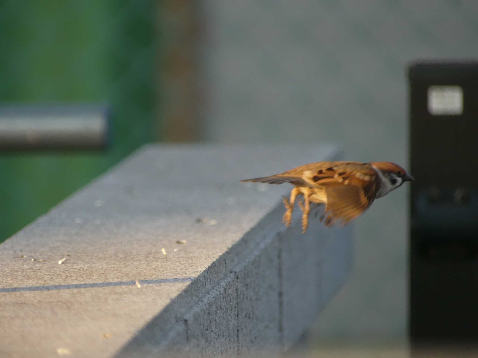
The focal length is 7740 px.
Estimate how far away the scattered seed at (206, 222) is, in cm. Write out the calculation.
Endpoints: (195, 220), (217, 223)
Physical span ≈ 2.1 cm
Span in the image = √((217 - 195)² + (223 - 220)²) = 22 px
Depth = focal length × physical span / span in the image = 7740 × 2.1 / 22 = 738.8 cm
